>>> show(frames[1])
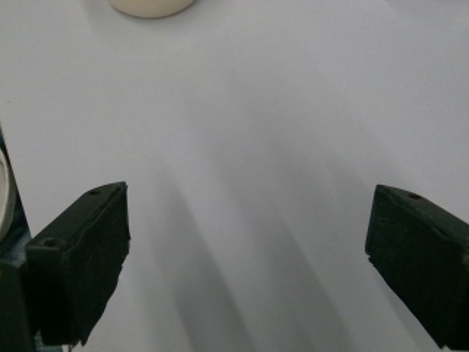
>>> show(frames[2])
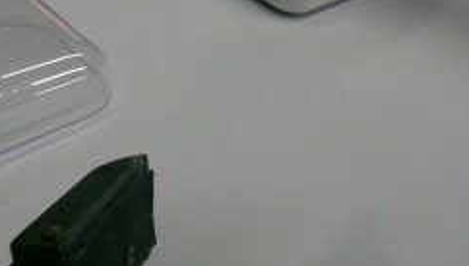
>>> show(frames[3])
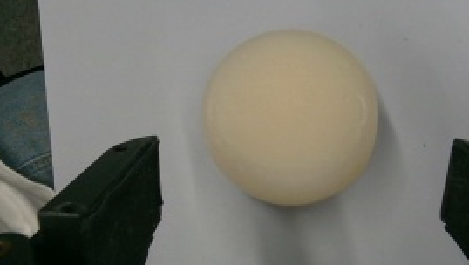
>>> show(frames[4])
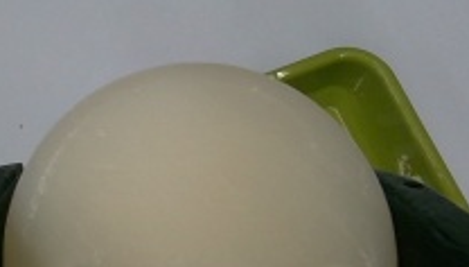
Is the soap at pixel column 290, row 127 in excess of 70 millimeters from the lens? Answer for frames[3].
yes
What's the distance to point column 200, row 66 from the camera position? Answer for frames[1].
168 millimeters
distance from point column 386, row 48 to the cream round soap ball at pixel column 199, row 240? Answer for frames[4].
217 millimeters
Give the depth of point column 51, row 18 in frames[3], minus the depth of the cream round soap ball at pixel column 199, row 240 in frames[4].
130 millimeters
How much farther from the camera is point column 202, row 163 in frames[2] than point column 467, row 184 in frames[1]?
62 millimeters
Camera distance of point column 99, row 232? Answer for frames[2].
73 millimeters
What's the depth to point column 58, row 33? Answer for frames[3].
200 millimeters
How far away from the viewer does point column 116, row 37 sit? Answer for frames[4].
253 millimeters
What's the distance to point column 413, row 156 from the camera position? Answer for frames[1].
148 millimeters
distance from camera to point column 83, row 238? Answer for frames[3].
63 millimeters
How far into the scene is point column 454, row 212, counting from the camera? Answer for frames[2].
195 millimeters
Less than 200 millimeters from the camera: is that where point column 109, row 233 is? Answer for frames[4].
yes
